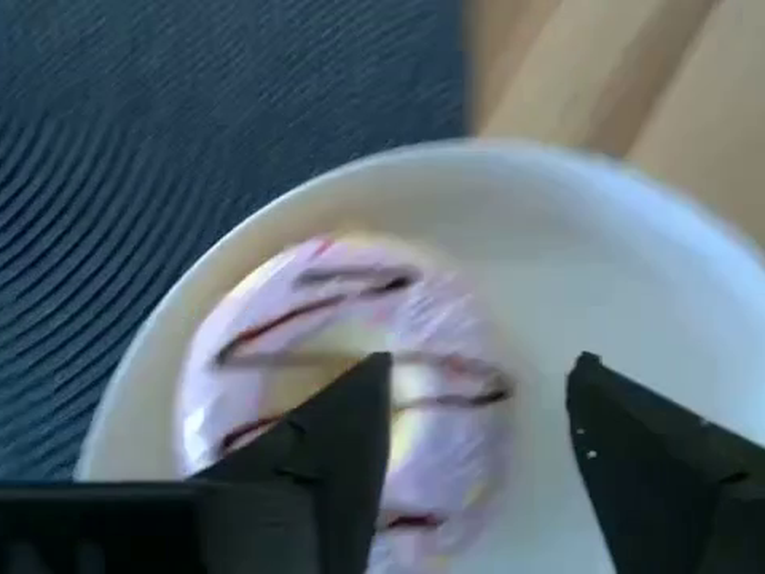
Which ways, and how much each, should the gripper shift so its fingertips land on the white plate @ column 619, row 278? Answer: 4.3 cm right, 0.6 cm up, 5.2 cm forward
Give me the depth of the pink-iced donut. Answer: 13.7 cm
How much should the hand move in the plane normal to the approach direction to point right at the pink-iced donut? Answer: 3.4 cm left, 0.8 cm up
